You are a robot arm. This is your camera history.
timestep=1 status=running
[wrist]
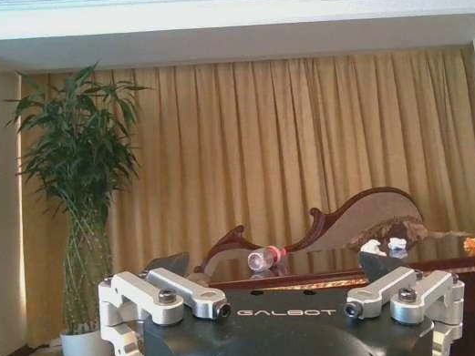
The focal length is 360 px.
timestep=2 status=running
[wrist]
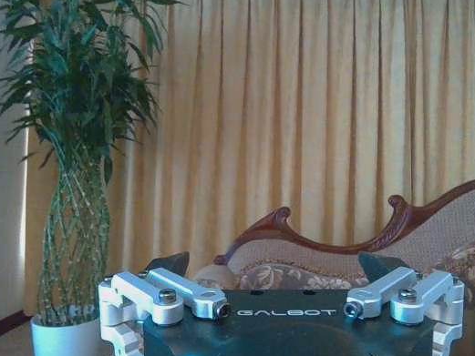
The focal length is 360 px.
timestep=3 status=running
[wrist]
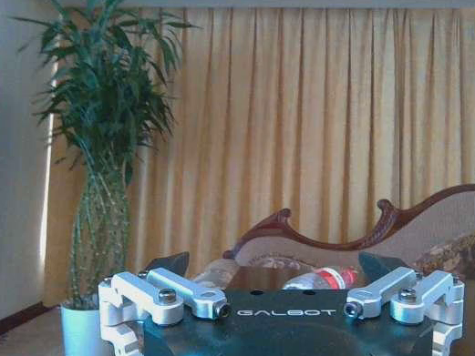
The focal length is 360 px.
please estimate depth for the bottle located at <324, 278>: approx. 0.57 metres
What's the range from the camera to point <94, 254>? approx. 2.08 metres
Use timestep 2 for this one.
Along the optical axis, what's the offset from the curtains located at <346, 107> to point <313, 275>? approx. -0.71 metres
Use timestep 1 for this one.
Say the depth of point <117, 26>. approx. 2.42 metres
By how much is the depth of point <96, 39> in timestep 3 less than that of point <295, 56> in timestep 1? 1.23 metres
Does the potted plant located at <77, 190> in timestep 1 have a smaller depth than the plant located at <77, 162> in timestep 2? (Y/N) N
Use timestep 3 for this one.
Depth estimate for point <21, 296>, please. approx. 2.56 metres
